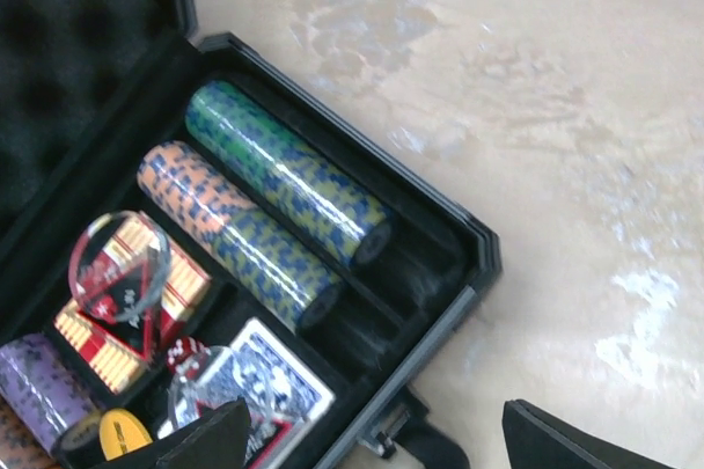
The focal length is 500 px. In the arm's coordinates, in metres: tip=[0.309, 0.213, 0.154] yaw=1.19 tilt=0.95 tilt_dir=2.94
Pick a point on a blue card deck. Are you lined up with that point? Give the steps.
Blue card deck: pixel (263, 383)
Spot straight below the gripper: (439, 394)
Offset right in the picture ≈ -0.092 m
Offset up in the picture ≈ 0.006 m
Picture right, in the arm's axes = (cos(yaw), sin(yaw)) = (cos(1.19), sin(1.19)) = (0.372, 0.928)
Picture up, in the arm's axes = (-sin(yaw), cos(yaw)) = (-0.928, 0.372)
Move = offset right × picture right + offset up × picture up = -0.092 × (0.372, 0.928) + 0.006 × (-0.928, 0.372) = (-0.040, -0.083) m
Goal = tip + move = (0.309, 0.213) + (-0.040, -0.083) = (0.269, 0.130) m
Distance to move = √((-0.040)² + (-0.083)²) = 0.092 m
Lined up (within 0.02 m)? 0.092 ≥ 0.02, so no
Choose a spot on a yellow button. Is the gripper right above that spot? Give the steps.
Yellow button: pixel (124, 432)
Spot straight below the gripper: (439, 394)
Offset right in the picture ≈ -0.179 m
Offset up in the picture ≈ -0.021 m
Picture right, in the arm's axes = (cos(yaw), sin(yaw)) = (cos(1.19), sin(1.19)) = (0.372, 0.928)
Picture up, in the arm's axes = (-sin(yaw), cos(yaw)) = (-0.928, 0.372)
Move = offset right × picture right + offset up × picture up = -0.179 × (0.372, 0.928) + (-0.021) × (-0.928, 0.372) = (-0.047, -0.174) m
Goal = tip + move = (0.309, 0.213) + (-0.047, -0.174) = (0.262, 0.039) m
Distance to move = √((-0.047)² + (-0.174)²) = 0.180 m
Lined up (within 0.02 m)? 0.180 ≥ 0.02, so no
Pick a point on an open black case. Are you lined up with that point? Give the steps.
Open black case: pixel (463, 272)
Spot straight below the gripper: (439, 394)
Offset right in the picture ≈ 0.019 m
Offset up in the picture ≈ 0.060 m
Picture right, in the arm's axes = (cos(yaw), sin(yaw)) = (cos(1.19), sin(1.19)) = (0.372, 0.928)
Picture up, in the arm's axes = (-sin(yaw), cos(yaw)) = (-0.928, 0.372)
Move = offset right × picture right + offset up × picture up = 0.019 × (0.372, 0.928) + 0.060 × (-0.928, 0.372) = (-0.049, 0.040) m
Goal = tip + move = (0.309, 0.213) + (-0.049, 0.040) = (0.260, 0.253) m
Distance to move = √((-0.049)² + 0.040²) = 0.063 m
Lined up (within 0.02 m)? 0.063 ≥ 0.02, so no
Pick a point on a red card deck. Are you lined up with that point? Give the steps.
Red card deck: pixel (133, 307)
Spot straight below the gripper: (439, 394)
Offset right in the picture ≈ -0.169 m
Offset up in the picture ≈ 0.050 m
Picture right, in the arm's axes = (cos(yaw), sin(yaw)) = (cos(1.19), sin(1.19)) = (0.372, 0.928)
Picture up, in the arm's axes = (-sin(yaw), cos(yaw)) = (-0.928, 0.372)
Move = offset right × picture right + offset up × picture up = -0.169 × (0.372, 0.928) + 0.050 × (-0.928, 0.372) = (-0.109, -0.138) m
Goal = tip + move = (0.309, 0.213) + (-0.109, -0.138) = (0.200, 0.075) m
Distance to move = √((-0.109)² + (-0.138)²) = 0.176 m
Lined up (within 0.02 m)? 0.176 ≥ 0.02, so no
